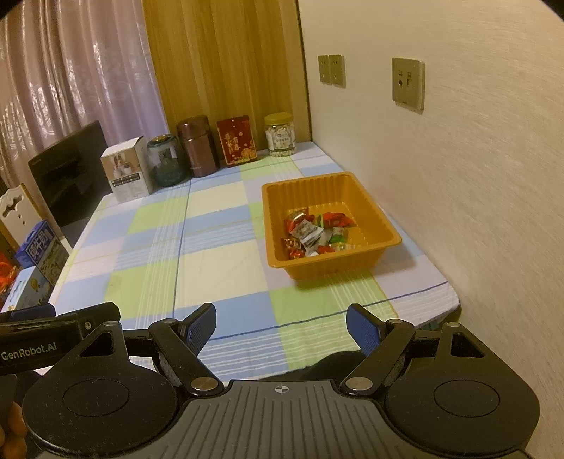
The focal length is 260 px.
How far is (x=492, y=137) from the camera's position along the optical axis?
8.97 inches

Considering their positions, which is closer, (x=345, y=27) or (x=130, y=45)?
(x=345, y=27)

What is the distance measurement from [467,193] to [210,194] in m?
0.643

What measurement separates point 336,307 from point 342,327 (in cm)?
3.6

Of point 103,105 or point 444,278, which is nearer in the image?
point 444,278

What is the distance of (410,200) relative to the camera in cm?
45.6

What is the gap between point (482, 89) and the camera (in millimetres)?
211

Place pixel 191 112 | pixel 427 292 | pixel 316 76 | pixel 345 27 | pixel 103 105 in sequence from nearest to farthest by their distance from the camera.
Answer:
1. pixel 427 292
2. pixel 345 27
3. pixel 316 76
4. pixel 191 112
5. pixel 103 105

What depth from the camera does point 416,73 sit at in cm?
31.3

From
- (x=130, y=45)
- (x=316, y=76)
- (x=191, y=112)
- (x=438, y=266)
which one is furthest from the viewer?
(x=130, y=45)

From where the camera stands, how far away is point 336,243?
49.8 centimetres

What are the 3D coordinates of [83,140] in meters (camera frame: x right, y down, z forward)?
(-0.828, -0.441, 0.821)

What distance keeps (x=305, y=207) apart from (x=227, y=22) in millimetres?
675

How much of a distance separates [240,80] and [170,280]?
0.684m

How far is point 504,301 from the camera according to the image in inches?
10.31

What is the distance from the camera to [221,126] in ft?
2.497

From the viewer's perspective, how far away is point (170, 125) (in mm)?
797

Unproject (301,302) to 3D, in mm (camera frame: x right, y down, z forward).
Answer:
(33, 91, 411)

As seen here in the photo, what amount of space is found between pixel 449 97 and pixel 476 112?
0.175 feet

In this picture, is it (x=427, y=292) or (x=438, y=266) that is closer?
(x=427, y=292)

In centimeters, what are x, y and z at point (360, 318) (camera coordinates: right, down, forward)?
(3.6, 3.3, 11.1)

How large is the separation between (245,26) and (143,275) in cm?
81.0

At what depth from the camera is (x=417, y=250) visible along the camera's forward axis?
0.456 metres
